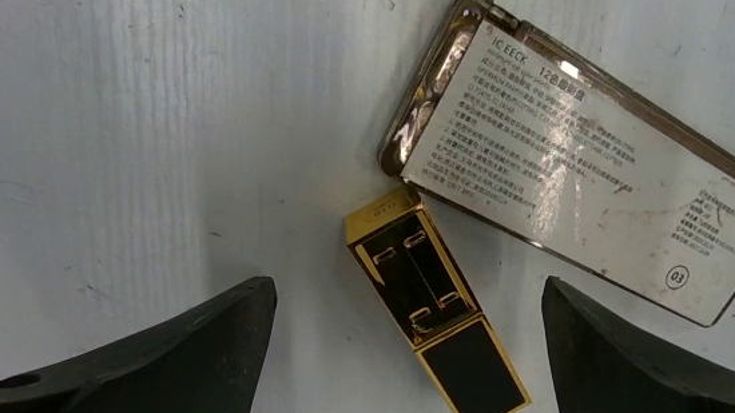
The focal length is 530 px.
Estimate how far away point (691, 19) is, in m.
0.151
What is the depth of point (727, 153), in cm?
15.8
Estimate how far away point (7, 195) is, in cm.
13.2
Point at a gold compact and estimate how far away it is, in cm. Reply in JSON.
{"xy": [587, 213], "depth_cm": 15.3}
